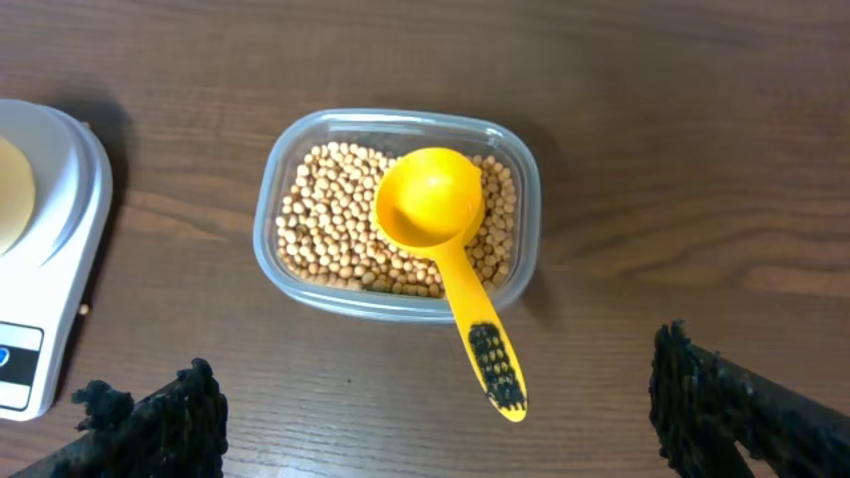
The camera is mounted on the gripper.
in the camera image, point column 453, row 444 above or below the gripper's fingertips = below
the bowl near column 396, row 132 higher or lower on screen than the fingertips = higher
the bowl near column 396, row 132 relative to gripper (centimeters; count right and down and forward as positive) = -1.6, -2.0, 19.6
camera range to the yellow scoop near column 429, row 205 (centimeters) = 26.8
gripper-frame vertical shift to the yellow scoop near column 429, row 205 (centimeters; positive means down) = 2.2
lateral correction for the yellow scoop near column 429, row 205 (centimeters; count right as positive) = 0.4
